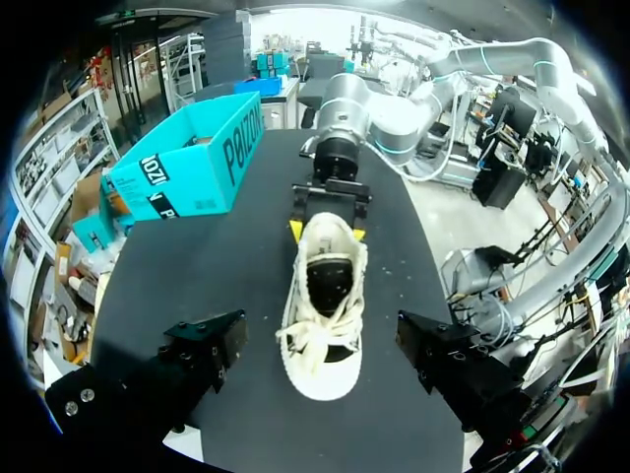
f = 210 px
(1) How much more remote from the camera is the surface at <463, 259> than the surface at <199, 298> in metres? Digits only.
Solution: 0.619
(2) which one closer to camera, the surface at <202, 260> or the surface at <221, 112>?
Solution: surface at <202, 260>
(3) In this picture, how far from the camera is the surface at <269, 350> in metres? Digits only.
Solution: 0.244
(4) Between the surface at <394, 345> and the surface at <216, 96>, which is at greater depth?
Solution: surface at <216, 96>
